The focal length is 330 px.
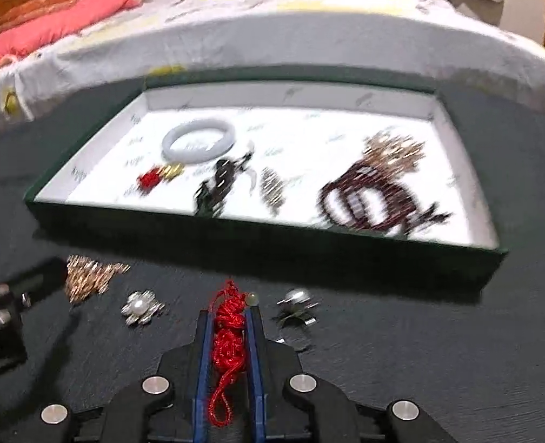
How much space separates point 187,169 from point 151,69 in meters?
0.434

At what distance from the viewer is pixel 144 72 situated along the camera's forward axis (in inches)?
22.80

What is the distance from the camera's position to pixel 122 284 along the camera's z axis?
0.606 feet

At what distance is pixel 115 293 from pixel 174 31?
21.53 inches

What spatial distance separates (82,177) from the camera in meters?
0.272

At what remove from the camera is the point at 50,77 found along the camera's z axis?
2.069 ft

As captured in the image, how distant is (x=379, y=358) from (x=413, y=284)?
0.049m

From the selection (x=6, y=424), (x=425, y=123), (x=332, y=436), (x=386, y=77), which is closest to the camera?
(x=332, y=436)

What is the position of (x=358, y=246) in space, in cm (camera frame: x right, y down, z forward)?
(4.2, 1.2, 16.0)

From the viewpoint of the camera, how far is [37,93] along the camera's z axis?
2.155 ft

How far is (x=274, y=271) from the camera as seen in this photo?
186 millimetres

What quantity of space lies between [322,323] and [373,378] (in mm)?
39

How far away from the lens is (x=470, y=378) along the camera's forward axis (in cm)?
12.9

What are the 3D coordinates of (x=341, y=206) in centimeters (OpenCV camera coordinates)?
(4.7, -1.0, 21.8)

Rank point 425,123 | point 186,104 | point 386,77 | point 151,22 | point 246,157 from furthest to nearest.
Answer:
1. point 151,22
2. point 386,77
3. point 186,104
4. point 425,123
5. point 246,157

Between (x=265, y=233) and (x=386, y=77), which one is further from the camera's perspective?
(x=386, y=77)

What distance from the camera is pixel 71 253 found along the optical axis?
0.677 feet

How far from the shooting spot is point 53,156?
0.323 metres

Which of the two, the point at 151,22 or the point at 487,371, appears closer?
the point at 487,371

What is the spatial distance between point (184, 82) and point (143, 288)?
0.832 ft

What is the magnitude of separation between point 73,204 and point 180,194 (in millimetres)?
81

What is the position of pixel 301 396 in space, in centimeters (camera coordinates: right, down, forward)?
(0.8, 4.0, 6.9)

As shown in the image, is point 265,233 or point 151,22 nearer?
point 265,233
